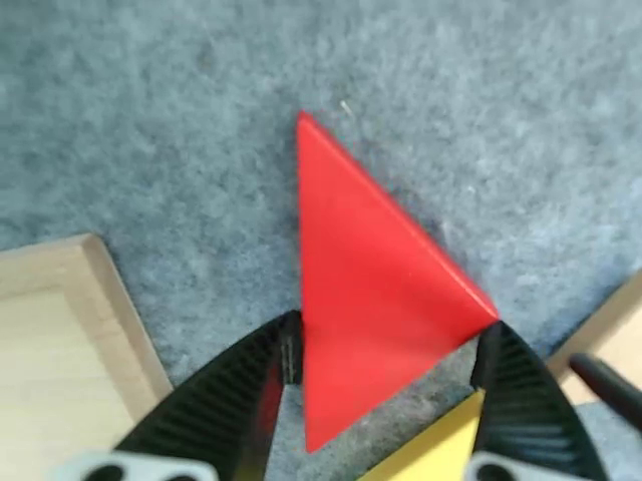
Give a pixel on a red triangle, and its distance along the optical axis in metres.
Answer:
[371, 311], 0.112 metres

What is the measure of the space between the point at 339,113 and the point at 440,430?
9.5 centimetres

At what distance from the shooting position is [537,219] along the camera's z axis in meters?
0.110

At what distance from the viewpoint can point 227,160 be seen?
0.349 ft

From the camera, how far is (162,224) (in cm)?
11.3

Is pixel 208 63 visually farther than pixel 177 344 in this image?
No

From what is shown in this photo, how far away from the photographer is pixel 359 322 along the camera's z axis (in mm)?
113

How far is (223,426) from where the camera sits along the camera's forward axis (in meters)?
0.083

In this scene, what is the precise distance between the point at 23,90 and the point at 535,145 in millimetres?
116

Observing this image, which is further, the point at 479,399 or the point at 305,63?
the point at 479,399

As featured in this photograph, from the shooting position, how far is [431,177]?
0.349 feet

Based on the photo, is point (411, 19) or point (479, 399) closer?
point (411, 19)

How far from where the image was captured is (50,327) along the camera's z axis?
124 millimetres

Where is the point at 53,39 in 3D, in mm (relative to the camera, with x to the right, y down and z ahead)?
(-60, -43, 97)

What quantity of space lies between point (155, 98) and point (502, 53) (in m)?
0.075

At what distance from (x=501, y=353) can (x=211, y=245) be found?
0.074 metres

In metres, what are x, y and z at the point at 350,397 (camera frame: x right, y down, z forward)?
(0.005, 0.043, 0.124)

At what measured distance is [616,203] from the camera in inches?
4.24
